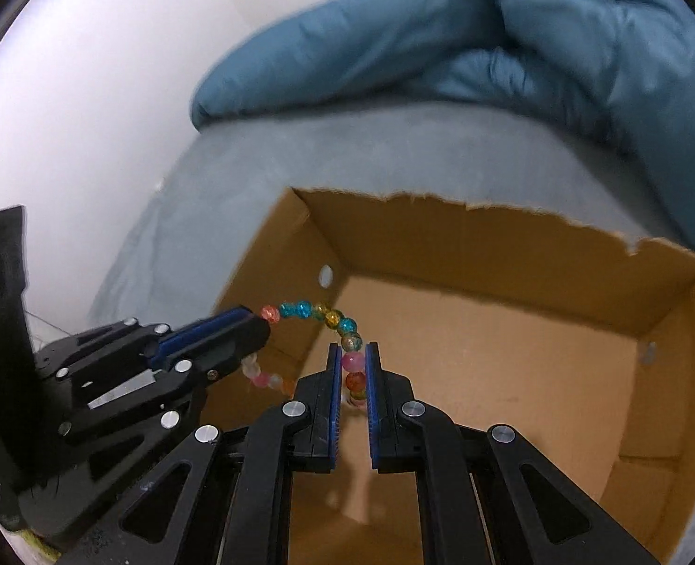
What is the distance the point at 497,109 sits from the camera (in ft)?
1.055

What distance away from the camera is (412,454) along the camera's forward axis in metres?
0.067

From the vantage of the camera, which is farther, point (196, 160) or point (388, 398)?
point (196, 160)

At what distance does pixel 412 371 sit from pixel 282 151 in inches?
16.13

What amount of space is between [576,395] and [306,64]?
543 millimetres

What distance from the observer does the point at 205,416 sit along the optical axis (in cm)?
15.7

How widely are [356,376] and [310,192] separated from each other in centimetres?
12.4

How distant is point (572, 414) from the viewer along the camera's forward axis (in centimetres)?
14.3

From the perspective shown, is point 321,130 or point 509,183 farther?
point 321,130

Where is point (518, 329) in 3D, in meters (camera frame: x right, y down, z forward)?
(0.128, 0.035, 0.189)

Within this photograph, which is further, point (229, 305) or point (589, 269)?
point (229, 305)

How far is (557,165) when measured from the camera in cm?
24.7

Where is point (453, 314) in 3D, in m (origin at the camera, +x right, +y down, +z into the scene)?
(0.083, 0.025, 0.215)

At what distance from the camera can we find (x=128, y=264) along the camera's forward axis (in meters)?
0.485

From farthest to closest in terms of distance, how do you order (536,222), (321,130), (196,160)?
(196,160)
(321,130)
(536,222)

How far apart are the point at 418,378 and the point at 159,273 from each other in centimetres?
42.6

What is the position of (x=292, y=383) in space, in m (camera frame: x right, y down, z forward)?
(-0.044, 0.079, 0.217)

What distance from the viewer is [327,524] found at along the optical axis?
163mm

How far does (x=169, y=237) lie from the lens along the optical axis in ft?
1.472

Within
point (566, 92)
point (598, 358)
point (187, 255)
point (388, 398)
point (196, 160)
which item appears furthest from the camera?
point (196, 160)

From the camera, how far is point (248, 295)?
0.620ft

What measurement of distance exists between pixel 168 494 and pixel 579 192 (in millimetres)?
370

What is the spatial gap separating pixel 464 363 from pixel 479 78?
37.2 cm
